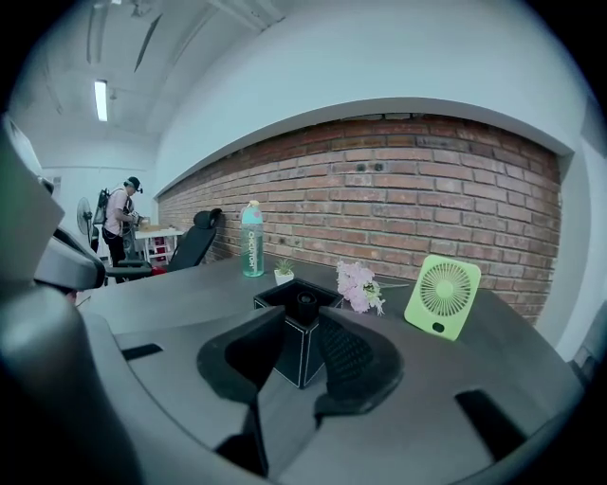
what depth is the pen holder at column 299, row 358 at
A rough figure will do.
roughly 0.13 metres

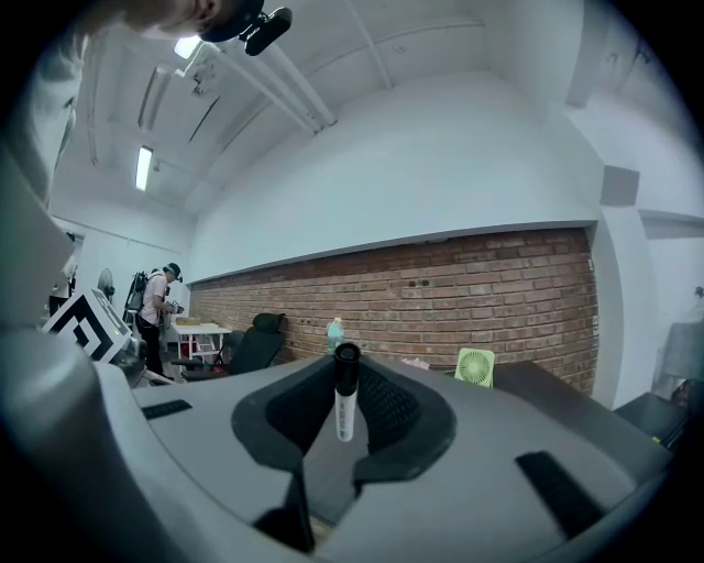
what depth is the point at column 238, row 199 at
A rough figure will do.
roughly 1.96 metres

